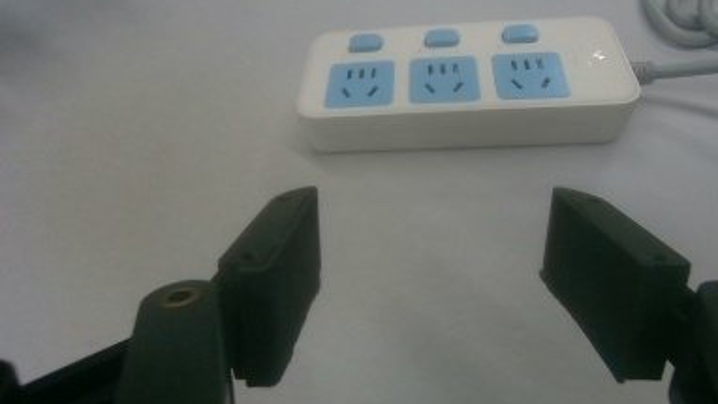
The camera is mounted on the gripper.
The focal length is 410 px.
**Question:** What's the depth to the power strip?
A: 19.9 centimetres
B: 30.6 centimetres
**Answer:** A

